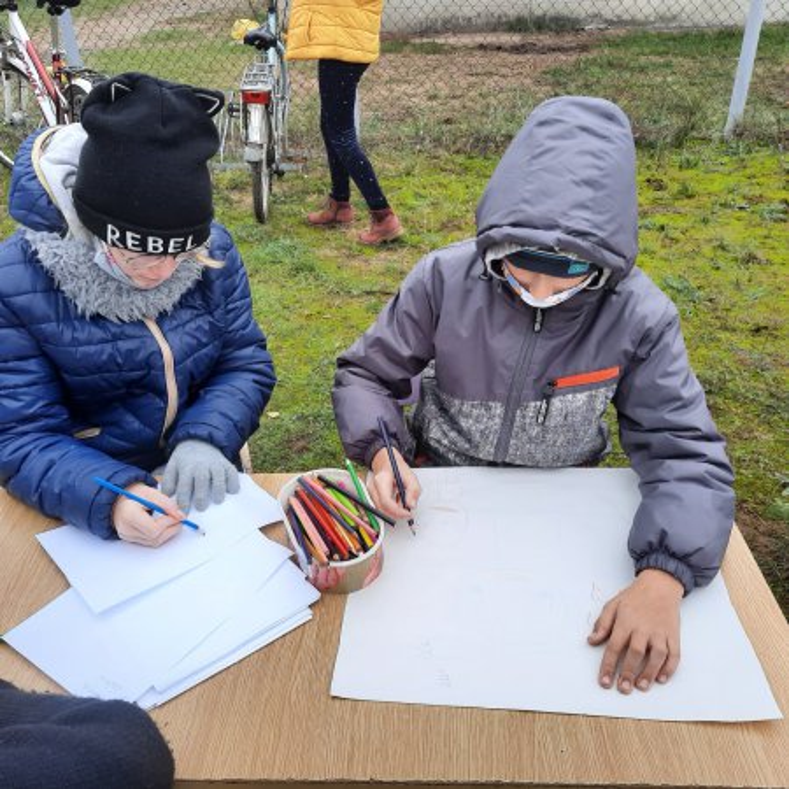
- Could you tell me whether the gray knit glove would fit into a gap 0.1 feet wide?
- no
